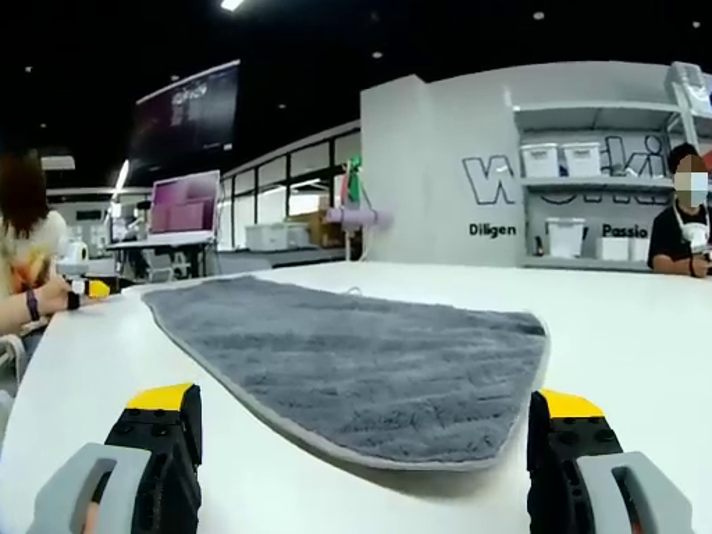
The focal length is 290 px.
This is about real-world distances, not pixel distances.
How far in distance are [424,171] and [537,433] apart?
2947mm

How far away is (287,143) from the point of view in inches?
189.52

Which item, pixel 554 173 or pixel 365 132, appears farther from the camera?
pixel 365 132

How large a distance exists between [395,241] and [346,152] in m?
1.880

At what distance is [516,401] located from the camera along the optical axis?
0.160 m

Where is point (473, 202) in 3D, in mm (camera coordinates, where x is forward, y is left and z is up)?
(2616, -1124, 615)

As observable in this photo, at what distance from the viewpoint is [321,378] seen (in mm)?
220

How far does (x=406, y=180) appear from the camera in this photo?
2.870 m

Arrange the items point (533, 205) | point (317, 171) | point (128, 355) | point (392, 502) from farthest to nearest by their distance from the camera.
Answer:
1. point (317, 171)
2. point (533, 205)
3. point (128, 355)
4. point (392, 502)

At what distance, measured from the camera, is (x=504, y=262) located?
2497mm

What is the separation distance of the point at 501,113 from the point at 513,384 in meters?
2.948

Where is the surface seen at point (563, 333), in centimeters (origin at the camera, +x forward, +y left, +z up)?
(30.2, -26.5, -8.6)

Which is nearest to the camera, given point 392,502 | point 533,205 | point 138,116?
point 392,502

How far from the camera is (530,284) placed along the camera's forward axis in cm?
63.1

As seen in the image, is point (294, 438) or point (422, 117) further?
point (422, 117)

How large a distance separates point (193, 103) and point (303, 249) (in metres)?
2.015

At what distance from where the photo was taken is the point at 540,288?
577 millimetres

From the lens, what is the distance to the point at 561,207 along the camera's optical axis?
2087 mm

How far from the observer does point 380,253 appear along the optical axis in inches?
121.98

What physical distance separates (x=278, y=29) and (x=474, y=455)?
2952 mm

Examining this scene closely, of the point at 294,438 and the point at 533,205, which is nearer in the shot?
the point at 294,438

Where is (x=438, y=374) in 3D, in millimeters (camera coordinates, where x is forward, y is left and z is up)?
(211, -64, -84)

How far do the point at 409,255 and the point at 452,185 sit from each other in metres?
0.826
